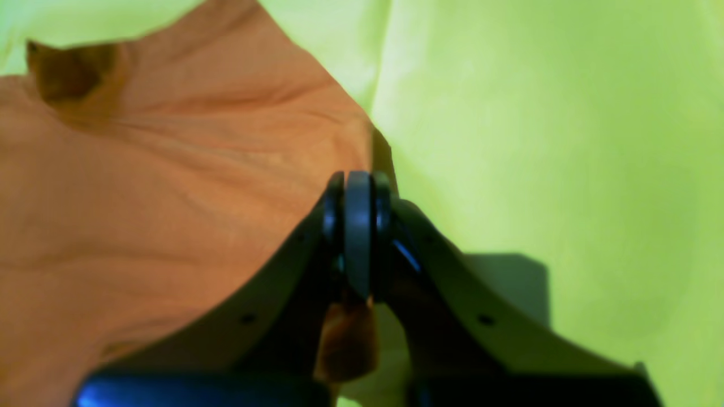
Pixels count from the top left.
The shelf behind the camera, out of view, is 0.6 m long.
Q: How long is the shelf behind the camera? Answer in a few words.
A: 0.6 m
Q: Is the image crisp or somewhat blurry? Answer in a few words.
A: Somewhat blurry
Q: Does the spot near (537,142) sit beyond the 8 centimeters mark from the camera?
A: yes
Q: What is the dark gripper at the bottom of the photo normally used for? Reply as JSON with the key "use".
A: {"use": "grasping and holding objects"}
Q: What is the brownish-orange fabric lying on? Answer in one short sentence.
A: It is lying on a bright green surface.
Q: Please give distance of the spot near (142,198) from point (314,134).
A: roughly 9.0 centimeters
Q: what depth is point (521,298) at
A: roughly 15.2 centimeters
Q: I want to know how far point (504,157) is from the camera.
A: roughly 16.7 centimeters
